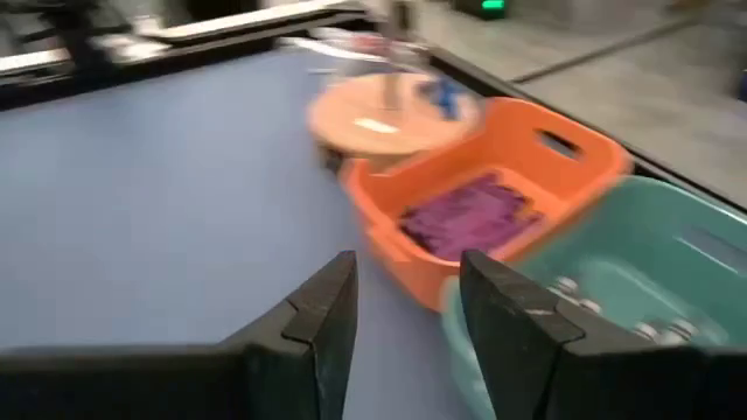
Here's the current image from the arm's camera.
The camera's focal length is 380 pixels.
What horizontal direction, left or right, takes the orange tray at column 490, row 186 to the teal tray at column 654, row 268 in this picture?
right

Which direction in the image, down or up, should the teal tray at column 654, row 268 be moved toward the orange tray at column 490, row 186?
up

